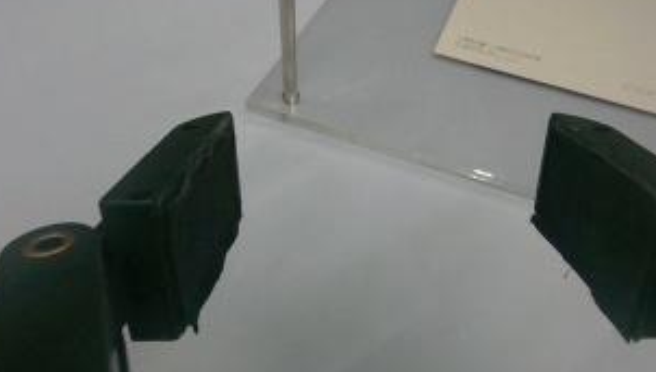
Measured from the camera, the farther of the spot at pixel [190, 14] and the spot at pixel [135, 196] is the spot at pixel [190, 14].
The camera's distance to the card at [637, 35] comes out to 24 cm.
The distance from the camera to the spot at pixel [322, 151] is 19 cm.
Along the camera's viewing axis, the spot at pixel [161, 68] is 22 cm out.
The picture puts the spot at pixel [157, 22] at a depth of 25 cm.
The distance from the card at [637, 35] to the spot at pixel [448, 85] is 12 cm.
